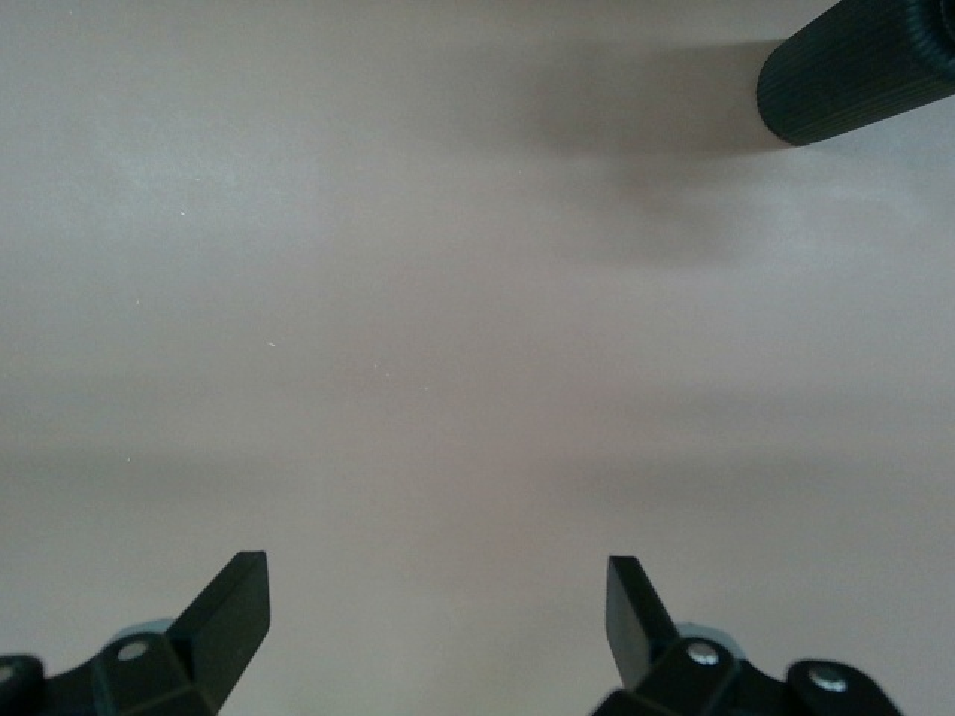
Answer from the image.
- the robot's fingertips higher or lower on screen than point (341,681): higher
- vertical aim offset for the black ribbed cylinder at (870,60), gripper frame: up: 23 centimeters
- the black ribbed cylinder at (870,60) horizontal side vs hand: right
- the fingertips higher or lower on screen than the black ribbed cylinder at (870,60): lower
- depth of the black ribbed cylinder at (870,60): 37 centimeters
